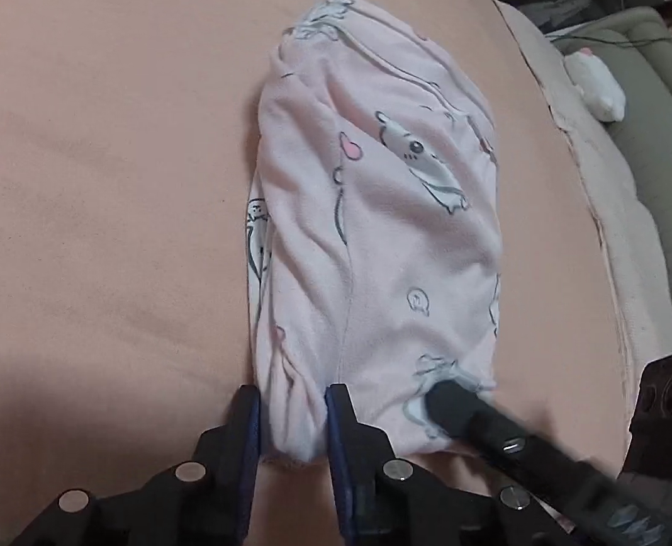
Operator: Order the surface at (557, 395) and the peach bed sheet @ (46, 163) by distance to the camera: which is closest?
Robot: the peach bed sheet @ (46, 163)
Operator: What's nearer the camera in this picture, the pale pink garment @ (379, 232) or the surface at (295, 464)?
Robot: the surface at (295, 464)
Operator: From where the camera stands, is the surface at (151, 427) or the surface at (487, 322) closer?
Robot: the surface at (151, 427)
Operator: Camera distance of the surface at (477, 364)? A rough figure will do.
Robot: 16 cm
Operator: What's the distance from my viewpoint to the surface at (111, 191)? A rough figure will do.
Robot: 12 cm
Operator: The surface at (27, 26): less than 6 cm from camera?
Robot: no
